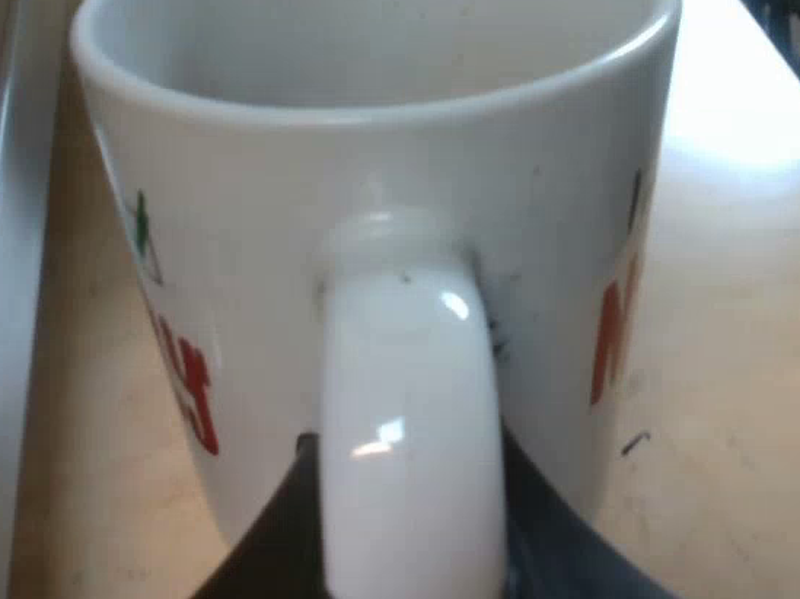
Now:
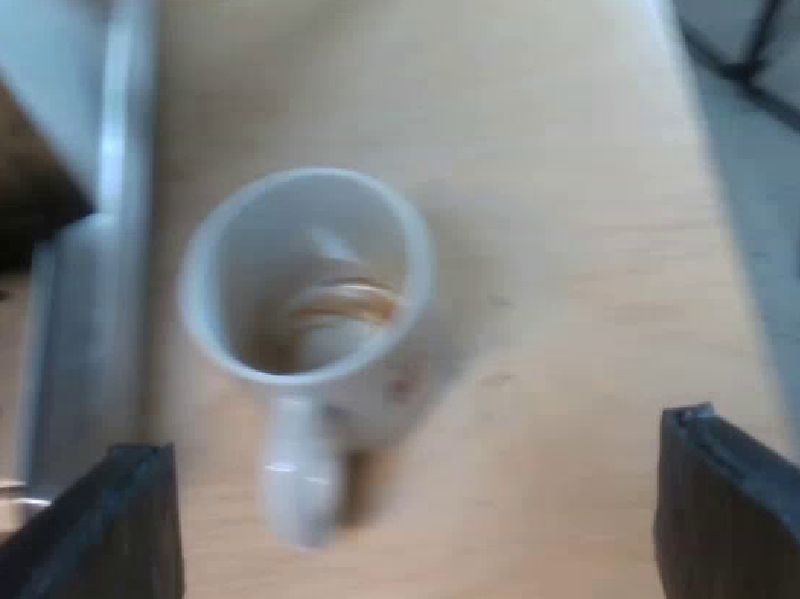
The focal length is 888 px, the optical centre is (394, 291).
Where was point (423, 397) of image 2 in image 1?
hidden
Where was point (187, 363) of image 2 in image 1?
[108, 421]
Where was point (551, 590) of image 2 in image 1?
out of view
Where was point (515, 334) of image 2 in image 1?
[640, 373]
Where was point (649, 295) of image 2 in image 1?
out of view
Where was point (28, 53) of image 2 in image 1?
out of view
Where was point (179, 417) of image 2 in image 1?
[90, 508]
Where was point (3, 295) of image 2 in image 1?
out of view
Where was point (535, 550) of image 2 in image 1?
out of view
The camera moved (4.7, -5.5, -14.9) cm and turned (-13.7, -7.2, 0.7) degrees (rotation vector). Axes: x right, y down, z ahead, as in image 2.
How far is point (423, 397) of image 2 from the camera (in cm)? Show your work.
Match in image 1: hidden, so can't triangulate
Estimated depth: about 37.0 cm
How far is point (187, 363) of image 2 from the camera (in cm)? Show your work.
Match in image 1: (108, 421)
Lens distortion: small
Without the rotation = (108, 421) rotated by (13.7, 7.2, -0.7) degrees = (229, 209)
Shift in y = 209 - 363 = -154 px
Pixels from centre = 209 - 291 = -82 px
Depth = (focal length * move down - pixels from centre * move ahead) / shift = (888 * (-5.5) - (-82) * (-14.9)) / (-154) = (-4884 - 1221.8) / (-154) = -6105.8 / (-154) = 39.6 cm
